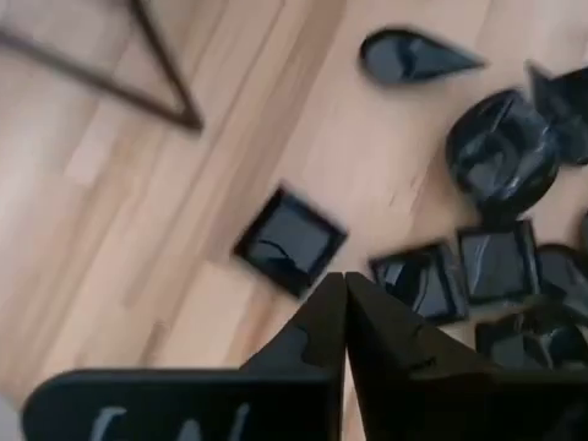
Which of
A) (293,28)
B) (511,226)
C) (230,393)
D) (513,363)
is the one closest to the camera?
(230,393)

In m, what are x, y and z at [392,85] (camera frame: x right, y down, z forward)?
(0.079, -0.109, 0.316)

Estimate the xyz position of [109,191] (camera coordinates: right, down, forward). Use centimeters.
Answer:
(-13.4, -2.1, 29.3)

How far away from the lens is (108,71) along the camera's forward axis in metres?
0.305

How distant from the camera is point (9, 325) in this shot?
0.277 meters

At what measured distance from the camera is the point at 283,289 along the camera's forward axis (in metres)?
0.283

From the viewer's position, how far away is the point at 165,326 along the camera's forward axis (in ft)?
0.926

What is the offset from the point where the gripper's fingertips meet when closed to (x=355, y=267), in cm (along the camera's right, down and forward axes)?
(3.2, 1.5, 18.6)

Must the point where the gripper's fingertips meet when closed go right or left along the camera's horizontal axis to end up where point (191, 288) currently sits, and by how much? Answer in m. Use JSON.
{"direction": "left", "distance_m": 0.088}

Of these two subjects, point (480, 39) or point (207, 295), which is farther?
point (480, 39)

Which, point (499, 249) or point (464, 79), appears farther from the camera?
point (464, 79)

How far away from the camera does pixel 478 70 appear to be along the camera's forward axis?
1.058 ft

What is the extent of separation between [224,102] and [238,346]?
7.17 inches

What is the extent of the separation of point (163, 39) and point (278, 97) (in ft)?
0.327

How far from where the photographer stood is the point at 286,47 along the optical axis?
31.6 centimetres

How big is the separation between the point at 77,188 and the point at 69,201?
0.037 feet

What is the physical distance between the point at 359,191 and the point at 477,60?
13.5 cm

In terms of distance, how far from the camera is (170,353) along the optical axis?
28.0 centimetres

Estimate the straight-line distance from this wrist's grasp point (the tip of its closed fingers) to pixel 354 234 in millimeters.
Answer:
192

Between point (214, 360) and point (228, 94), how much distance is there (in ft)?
0.648

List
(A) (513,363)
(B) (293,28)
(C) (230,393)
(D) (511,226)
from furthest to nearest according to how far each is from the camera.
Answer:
(B) (293,28) → (D) (511,226) → (A) (513,363) → (C) (230,393)

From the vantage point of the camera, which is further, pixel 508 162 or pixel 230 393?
pixel 508 162

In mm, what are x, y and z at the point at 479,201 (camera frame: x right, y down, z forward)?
(137, -14, 286)

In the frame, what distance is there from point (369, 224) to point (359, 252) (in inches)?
0.90

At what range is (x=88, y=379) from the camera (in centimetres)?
3.5

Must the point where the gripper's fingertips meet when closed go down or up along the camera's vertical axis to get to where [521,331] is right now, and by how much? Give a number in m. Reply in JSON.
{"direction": "down", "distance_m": 0.060}

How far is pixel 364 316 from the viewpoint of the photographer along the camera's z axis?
7.9 cm
